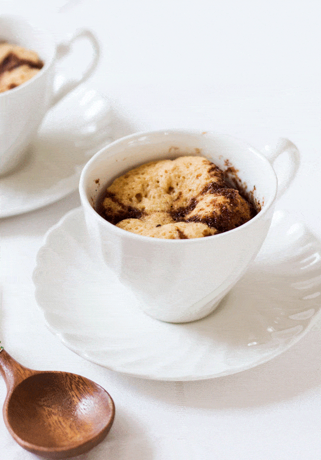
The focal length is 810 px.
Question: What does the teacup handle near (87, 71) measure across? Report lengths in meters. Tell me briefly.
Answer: roughly 0.023m

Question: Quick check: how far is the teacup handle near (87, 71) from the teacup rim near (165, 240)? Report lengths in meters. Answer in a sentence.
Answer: That's roughly 0.177m.

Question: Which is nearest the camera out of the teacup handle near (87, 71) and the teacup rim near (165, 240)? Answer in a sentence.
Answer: I'd say the teacup rim.

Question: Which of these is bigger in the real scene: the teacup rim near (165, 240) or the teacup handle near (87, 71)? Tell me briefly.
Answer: Going with the teacup rim.

